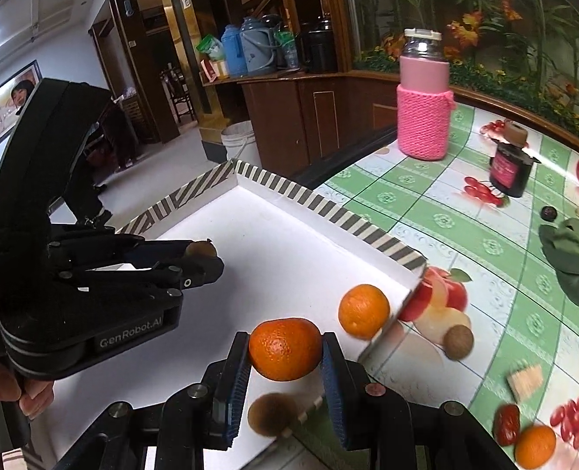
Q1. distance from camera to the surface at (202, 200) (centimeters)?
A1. ~27.7 centimeters

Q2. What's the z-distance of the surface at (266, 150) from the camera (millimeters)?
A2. ~1640 millimeters

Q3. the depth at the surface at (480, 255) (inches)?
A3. ~7.9 inches

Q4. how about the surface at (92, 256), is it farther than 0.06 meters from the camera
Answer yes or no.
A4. yes

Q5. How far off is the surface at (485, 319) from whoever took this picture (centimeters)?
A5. ~15.7 centimeters

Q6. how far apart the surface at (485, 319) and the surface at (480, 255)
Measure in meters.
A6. ~0.068 meters

